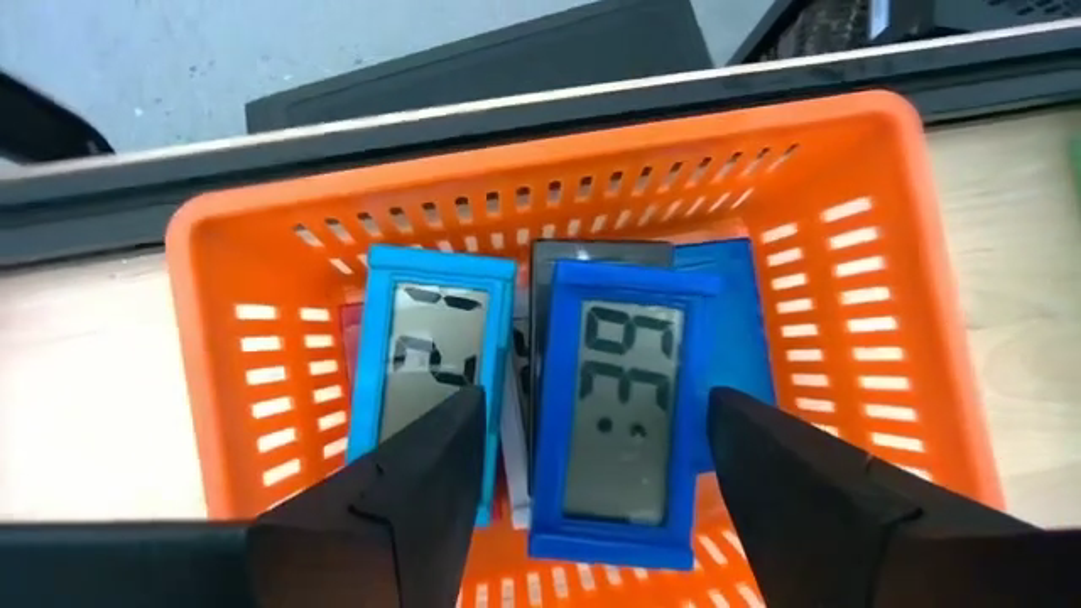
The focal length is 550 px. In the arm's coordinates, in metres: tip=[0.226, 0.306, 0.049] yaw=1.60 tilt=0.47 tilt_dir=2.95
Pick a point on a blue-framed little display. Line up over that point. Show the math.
Blue-framed little display: at (617, 421)
Where the gripper would land: (587, 403)
Gap right in the picture ≈ 0.006 m
Gap up in the picture ≈ -0.003 m
Picture right, in the arm's axes = (cos(yaw), sin(yaw)) = (cos(1.60), sin(1.60)) = (-0.029, 1.000)
Picture up, in the arm's axes = (-sin(yaw), cos(yaw)) = (-1.000, -0.029)
Move = gap right * picture right + gap up * picture up = 0.006 * (-0.029, 1.000) + (-0.003) * (-1.000, -0.029) = (0.003, 0.006) m
Target = tip + move = (0.226, 0.306) + (0.003, 0.006) = (0.229, 0.312) m
Distance to move = sqrt(0.003^2 + 0.006^2) = 0.007 m
Lined up already (within 0.02 m)? 0.007 < 0.02, so yes
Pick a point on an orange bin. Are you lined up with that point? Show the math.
Orange bin: at (271, 353)
Where the gripper would land: (587, 403)
Gap right in the picture ≈ -0.071 m
Gap up in the picture ≈ 0.011 m
Picture right, in the arm's axes = (cos(yaw), sin(yaw)) = (cos(1.60), sin(1.60)) = (-0.029, 1.000)
Picture up, in the arm's axes = (-sin(yaw), cos(yaw)) = (-1.000, -0.029)
Move = gap right * picture right + gap up * picture up = -0.071 * (-0.029, 1.000) + 0.011 * (-1.000, -0.029) = (-0.009, -0.071) m
Target = tip + move = (0.226, 0.306) + (-0.009, -0.071) = (0.217, 0.235) m
Distance to move = sqrt((-0.009)^2 + (-0.071)^2) = 0.072 m
Lined up (within 0.02 m)? 0.072 >= 0.02, so no
